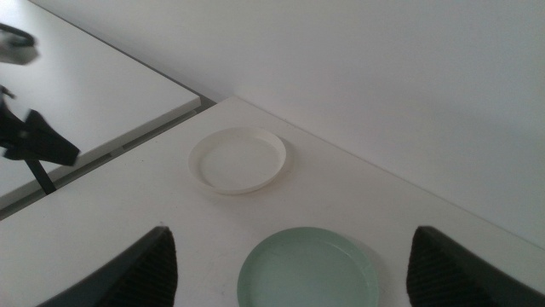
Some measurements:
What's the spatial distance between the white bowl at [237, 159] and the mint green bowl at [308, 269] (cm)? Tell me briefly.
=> Roughly 26 centimeters.
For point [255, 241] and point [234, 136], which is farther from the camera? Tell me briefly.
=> Point [234, 136].
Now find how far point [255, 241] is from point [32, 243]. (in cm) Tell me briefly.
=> Approximately 35 centimeters.
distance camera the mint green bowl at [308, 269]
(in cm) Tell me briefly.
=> Somewhere near 55 centimeters.
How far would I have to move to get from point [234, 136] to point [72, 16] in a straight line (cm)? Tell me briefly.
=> ~96 centimeters
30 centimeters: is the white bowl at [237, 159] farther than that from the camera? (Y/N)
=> Y
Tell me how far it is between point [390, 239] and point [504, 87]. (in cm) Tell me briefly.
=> Approximately 26 centimeters.
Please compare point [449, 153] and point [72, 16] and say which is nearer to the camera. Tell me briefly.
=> That's point [449, 153].
